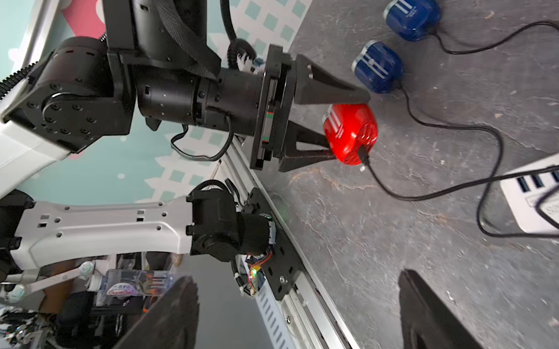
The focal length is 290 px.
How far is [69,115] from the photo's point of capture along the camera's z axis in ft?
0.743

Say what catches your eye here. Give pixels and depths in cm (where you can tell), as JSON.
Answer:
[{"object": "thin black cable", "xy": [425, 197]}, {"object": "red electric shaver", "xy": [350, 133], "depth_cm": 26.2}, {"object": "white USB hub", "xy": [553, 199], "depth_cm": 21.1}]

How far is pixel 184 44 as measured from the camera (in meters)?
0.213

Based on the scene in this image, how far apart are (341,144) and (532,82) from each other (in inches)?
7.45

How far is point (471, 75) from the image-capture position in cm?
30.1

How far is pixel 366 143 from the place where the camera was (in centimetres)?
26.3

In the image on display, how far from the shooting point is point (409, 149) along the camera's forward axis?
34.7 cm

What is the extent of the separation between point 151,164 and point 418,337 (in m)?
0.733

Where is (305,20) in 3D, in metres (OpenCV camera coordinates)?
(0.058, -0.313, 0.599)

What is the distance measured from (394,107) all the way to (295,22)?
16.72 inches

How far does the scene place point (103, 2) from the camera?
0.195 m

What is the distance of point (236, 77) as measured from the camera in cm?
25.7

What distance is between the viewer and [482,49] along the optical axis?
0.280m

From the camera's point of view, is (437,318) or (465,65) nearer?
(437,318)

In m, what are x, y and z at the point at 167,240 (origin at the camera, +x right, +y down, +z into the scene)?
(-0.148, 0.079, 0.414)

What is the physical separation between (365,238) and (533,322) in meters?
0.169

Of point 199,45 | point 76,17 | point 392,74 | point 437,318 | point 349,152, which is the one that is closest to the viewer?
point 437,318

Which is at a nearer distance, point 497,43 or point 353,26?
point 497,43
